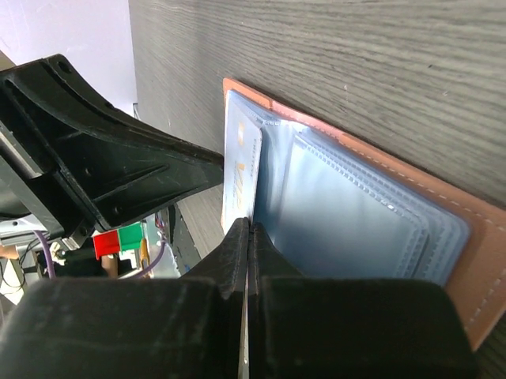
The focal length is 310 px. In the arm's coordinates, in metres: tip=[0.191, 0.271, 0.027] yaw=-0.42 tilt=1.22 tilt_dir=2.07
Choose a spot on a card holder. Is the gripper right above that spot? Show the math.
Card holder: at (475, 287)
Where the gripper would land: (267, 223)
Error right in the image ≈ 0.094 m
Error up in the image ≈ 0.018 m, ignoring height (the point only appears below the landing spot because of the viewpoint)
Image right, in the arm's axes = (cos(yaw), sin(yaw)) = (cos(-0.42), sin(-0.42)) = (0.913, -0.408)
Image up, in the arm's axes = (-sin(yaw), cos(yaw)) = (0.408, 0.913)
Move = error right · image right + error up · image up = 0.094 · (0.913, -0.408) + 0.018 · (0.408, 0.913) = (0.093, -0.022) m
Goal = tip + move = (0.191, 0.271) + (0.093, -0.022) = (0.284, 0.249) m
Length of the move = √(0.093² + (-0.022)²) = 0.096 m
Lined up (within 0.02 m)? 0.096 ≥ 0.02, so no
